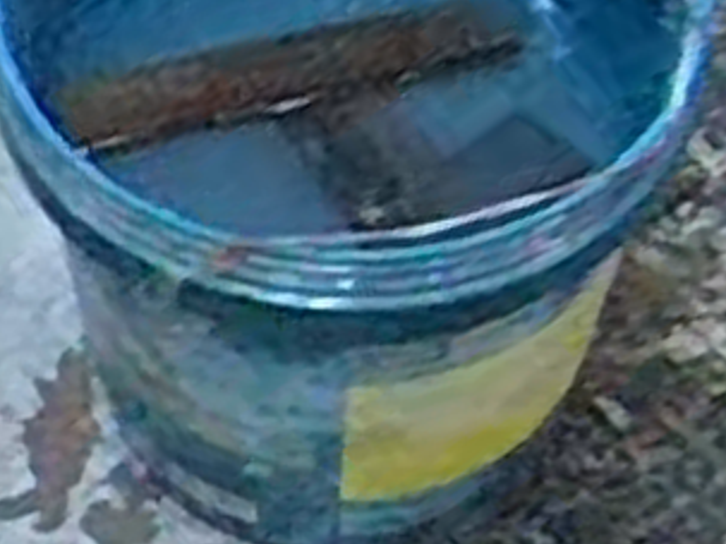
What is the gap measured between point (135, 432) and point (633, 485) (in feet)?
0.90

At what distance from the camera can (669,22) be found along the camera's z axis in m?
0.85

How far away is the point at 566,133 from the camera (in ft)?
3.00

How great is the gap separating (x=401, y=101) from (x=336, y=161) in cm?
4.6

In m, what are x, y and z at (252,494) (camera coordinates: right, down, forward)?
(-0.056, 0.113, 0.947)

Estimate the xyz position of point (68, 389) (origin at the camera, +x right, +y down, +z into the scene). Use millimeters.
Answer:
(-168, 67, 1056)

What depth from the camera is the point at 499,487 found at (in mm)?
1025

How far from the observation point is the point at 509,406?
93.3cm

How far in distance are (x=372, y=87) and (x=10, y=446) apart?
0.29 meters

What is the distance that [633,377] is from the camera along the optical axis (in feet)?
3.58

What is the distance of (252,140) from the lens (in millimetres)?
929

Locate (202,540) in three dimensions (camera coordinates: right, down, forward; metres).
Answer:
(-0.086, 0.143, 0.998)

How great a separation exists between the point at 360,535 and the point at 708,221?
0.31m

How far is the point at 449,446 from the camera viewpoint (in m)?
0.92

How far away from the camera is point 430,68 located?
94.8 cm

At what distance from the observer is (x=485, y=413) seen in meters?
0.92

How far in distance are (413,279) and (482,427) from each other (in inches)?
6.33

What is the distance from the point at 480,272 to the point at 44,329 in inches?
14.72
